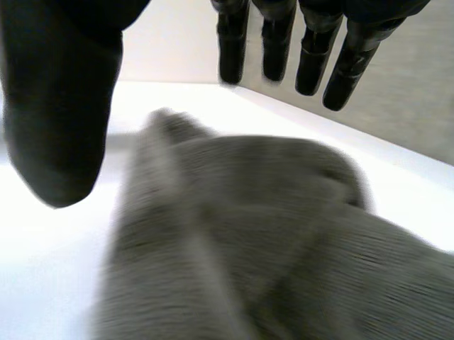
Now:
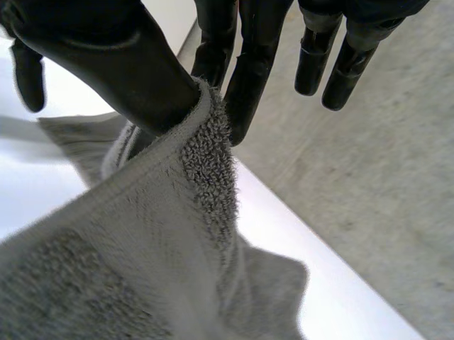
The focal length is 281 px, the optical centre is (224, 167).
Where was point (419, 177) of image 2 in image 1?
out of view
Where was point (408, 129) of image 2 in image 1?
out of view
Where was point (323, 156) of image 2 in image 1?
out of view
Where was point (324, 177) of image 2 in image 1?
out of view
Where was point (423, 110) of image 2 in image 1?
out of view
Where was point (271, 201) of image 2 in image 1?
[433, 166]
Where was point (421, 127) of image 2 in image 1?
out of view
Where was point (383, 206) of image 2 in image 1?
out of view
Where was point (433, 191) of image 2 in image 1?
out of view
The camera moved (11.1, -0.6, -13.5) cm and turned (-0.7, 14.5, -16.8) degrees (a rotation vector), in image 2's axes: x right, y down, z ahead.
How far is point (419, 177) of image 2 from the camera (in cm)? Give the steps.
In image 1: out of view, so can't triangulate
Estimated depth ≈ 58.7 cm
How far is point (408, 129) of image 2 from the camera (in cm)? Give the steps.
In image 1: out of view, so can't triangulate
Estimated depth ≈ 60.0 cm
